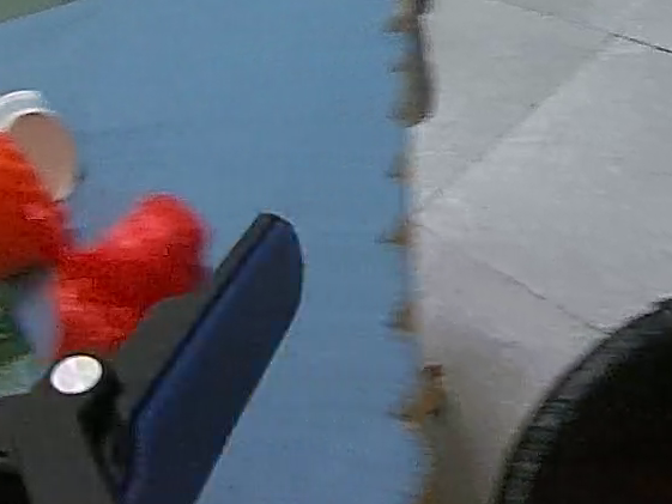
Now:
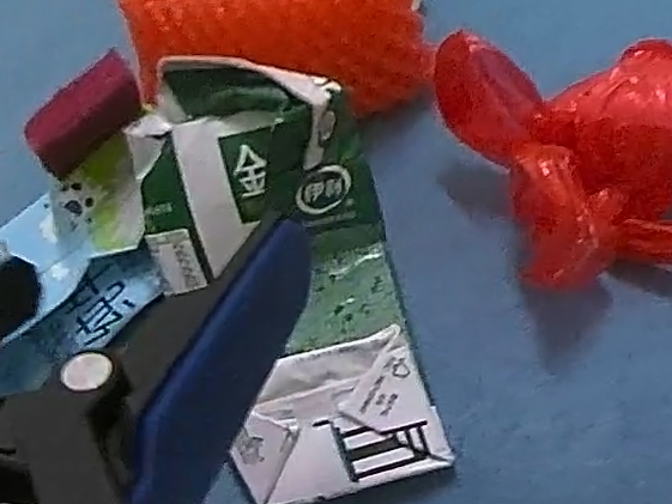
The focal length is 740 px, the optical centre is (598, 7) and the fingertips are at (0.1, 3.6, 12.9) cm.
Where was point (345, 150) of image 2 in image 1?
out of view
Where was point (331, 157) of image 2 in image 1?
out of view
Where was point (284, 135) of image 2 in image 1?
out of view
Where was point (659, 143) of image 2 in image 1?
[143, 271]
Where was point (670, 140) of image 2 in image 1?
[150, 268]
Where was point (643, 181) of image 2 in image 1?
[138, 297]
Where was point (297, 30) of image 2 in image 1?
out of view
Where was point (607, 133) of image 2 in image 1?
[111, 269]
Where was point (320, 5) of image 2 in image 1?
out of view
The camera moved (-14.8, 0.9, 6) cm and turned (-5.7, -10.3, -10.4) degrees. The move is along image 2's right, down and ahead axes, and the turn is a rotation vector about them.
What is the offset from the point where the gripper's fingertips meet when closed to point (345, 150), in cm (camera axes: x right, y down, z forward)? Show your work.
Same point in image 1: out of view, so can't triangulate
Depth ≈ 19.4 cm
Right of the camera ≈ -7.0 cm
Down from the camera ≈ 3.9 cm
From the fingertips = (right, down, depth) - fingertips = (-7.0, 3.9, 19.4) - (0.1, 3.6, 12.9) = (-7.1, 0.3, 6.5) cm
Would the fingertips close on that exact spot? no
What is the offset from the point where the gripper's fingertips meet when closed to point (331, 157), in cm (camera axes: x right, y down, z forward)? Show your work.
Same point in image 1: out of view, so can't triangulate
Depth ≈ 19.0 cm
Right of the camera ≈ -7.3 cm
Down from the camera ≈ 4.1 cm
From the fingertips = (right, down, depth) - fingertips = (-7.3, 4.1, 19.0) - (0.1, 3.6, 12.9) = (-7.4, 0.5, 6.1) cm
Would the fingertips close on that exact spot? no
